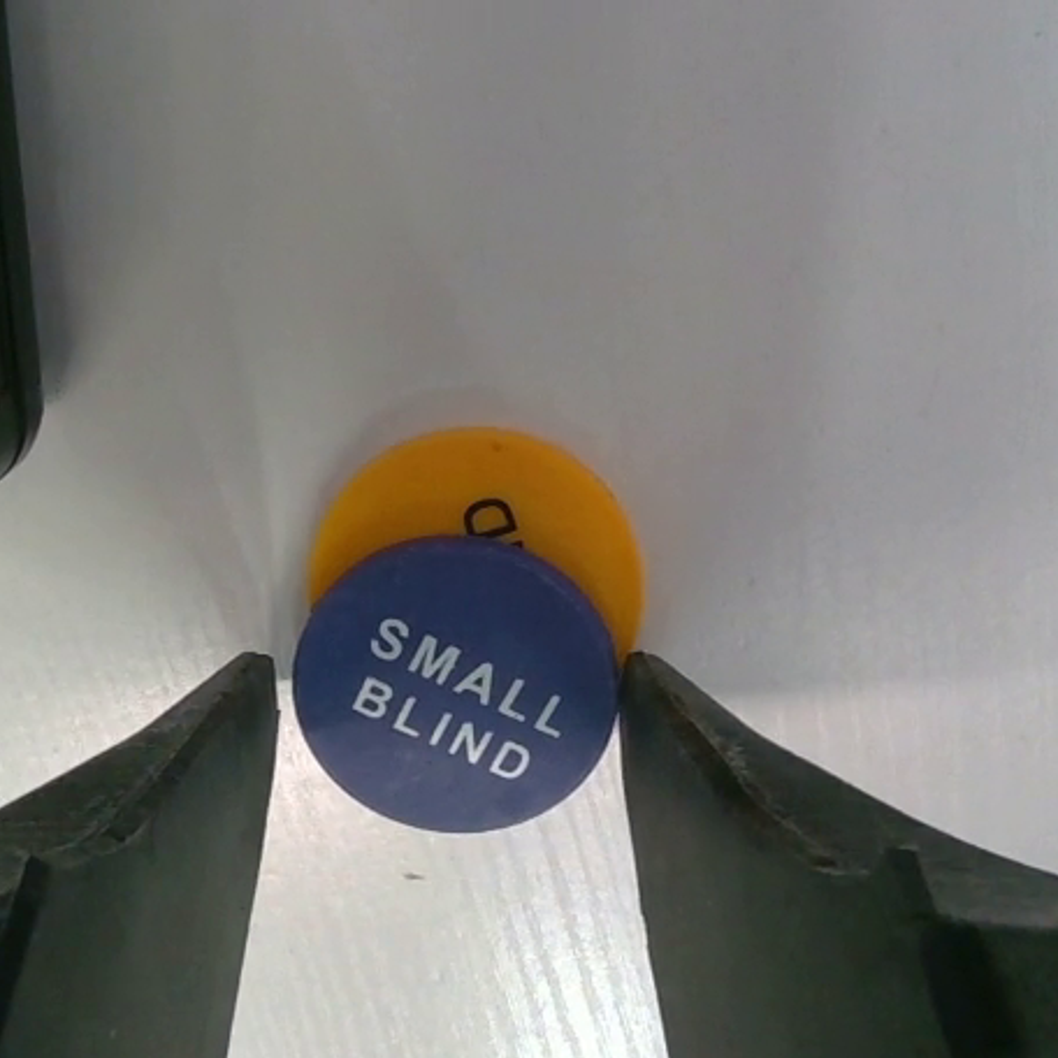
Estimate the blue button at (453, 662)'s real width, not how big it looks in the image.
about 43 millimeters
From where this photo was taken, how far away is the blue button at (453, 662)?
about 134 millimeters
